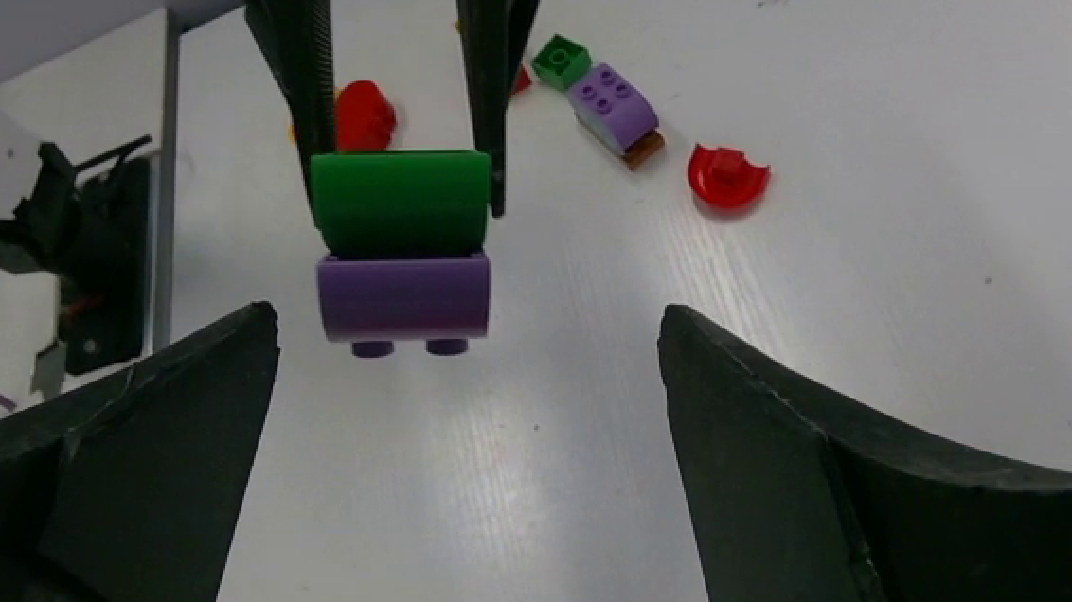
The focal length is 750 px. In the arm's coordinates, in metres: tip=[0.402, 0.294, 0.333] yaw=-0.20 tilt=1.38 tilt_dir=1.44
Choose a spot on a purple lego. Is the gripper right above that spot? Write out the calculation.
Purple lego: at (377, 301)
Going straight down, the gripper lands at: (466, 319)
Gap right in the image ≈ -0.010 m
Gap up in the image ≈ -0.002 m
Image right, in the arm's axes = (cos(yaw), sin(yaw)) = (cos(-0.20), sin(-0.20)) = (0.980, -0.199)
Image up, in the arm's axes = (-sin(yaw), cos(yaw)) = (0.199, 0.980)
Move = gap right × image right + gap up × image up = -0.010 × (0.980, -0.199) + (-0.002) × (0.199, 0.980) = (-0.010, 0.000) m
Goal = tip + move = (0.402, 0.294) + (-0.010, 0.000) = (0.392, 0.294) m
Distance to move = √((-0.010)² + 0.000²) = 0.010 m
Lined up (within 0.02 m)? 0.010 < 0.02, so yes
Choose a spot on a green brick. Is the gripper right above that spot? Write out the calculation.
Green brick: at (563, 61)
Going straight down, the gripper lands at: (466, 319)
Gap right in the image ≈ -0.045 m, ignoring height (the point only appears right of the landing spot because of the viewpoint)
Gap up in the image ≈ 0.313 m
Image right, in the arm's axes = (cos(yaw), sin(yaw)) = (cos(-0.20), sin(-0.20)) = (0.980, -0.199)
Image up, in the arm's axes = (-sin(yaw), cos(yaw)) = (0.199, 0.980)
Move = gap right × image right + gap up × image up = -0.045 × (0.980, -0.199) + 0.313 × (0.199, 0.980) = (0.018, 0.316) m
Goal = tip + move = (0.402, 0.294) + (0.018, 0.316) = (0.420, 0.610) m
Distance to move = √(0.018² + 0.316²) = 0.317 m
Lined up (within 0.02 m)? 0.317 ≥ 0.02, so no
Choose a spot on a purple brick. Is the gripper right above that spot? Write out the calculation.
Purple brick: at (605, 99)
Going straight down, the gripper lands at: (466, 319)
Gap right in the image ≈ -0.012 m, ignoring height (the point only appears right of the landing spot because of the viewpoint)
Gap up in the image ≈ 0.250 m
Image right, in the arm's axes = (cos(yaw), sin(yaw)) = (cos(-0.20), sin(-0.20)) = (0.980, -0.199)
Image up, in the arm's axes = (-sin(yaw), cos(yaw)) = (0.199, 0.980)
Move = gap right × image right + gap up × image up = -0.012 × (0.980, -0.199) + 0.250 × (0.199, 0.980) = (0.038, 0.247) m
Goal = tip + move = (0.402, 0.294) + (0.038, 0.247) = (0.440, 0.541) m
Distance to move = √(0.038² + 0.247²) = 0.250 m
Lined up (within 0.02 m)? 0.250 ≥ 0.02, so no
